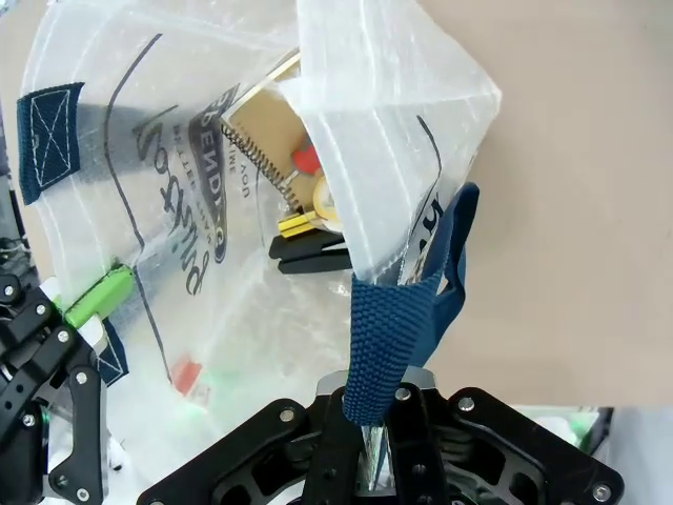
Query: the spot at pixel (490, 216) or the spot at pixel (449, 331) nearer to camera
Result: The spot at pixel (490, 216)
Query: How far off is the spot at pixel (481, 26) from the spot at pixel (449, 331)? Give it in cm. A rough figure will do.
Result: 34 cm
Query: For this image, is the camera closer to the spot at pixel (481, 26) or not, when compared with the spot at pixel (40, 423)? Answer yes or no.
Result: No
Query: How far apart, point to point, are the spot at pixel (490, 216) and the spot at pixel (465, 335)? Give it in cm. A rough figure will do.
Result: 15 cm
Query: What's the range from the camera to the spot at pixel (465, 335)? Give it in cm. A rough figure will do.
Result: 44 cm
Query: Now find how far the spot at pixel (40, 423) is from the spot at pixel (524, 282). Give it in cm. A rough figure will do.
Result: 44 cm
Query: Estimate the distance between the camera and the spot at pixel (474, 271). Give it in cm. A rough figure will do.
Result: 40 cm
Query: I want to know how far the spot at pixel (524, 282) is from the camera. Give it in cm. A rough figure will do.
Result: 39 cm
